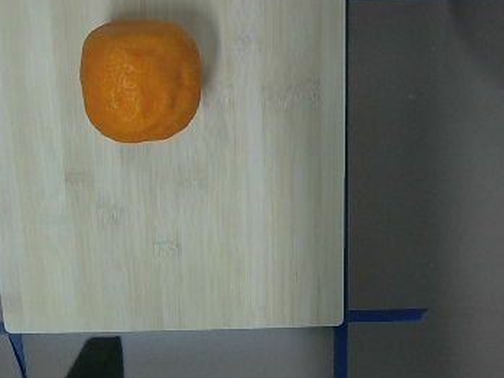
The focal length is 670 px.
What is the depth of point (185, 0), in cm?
42.9
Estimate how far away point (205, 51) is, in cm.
43.7
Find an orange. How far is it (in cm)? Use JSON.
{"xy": [139, 65], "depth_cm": 37.0}
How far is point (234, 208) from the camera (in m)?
0.462
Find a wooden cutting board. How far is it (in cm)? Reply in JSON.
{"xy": [205, 228], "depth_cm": 46.5}
